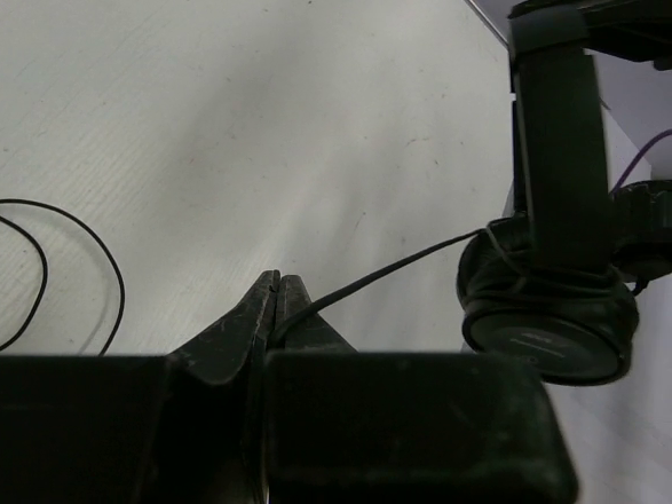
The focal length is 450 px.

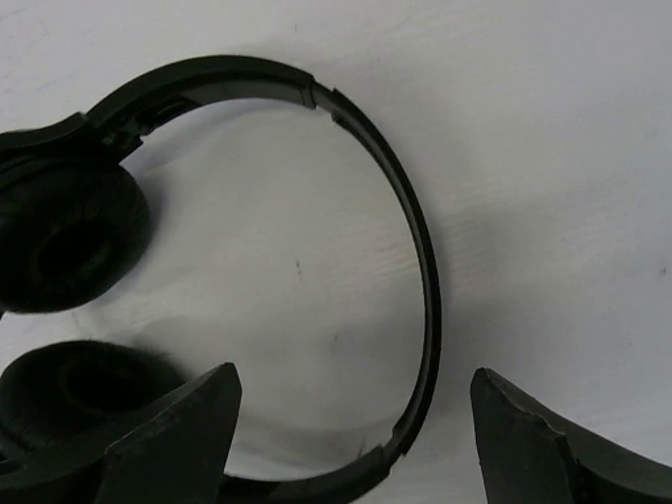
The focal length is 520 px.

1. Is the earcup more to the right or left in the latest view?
left
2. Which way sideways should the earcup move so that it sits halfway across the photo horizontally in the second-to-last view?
left
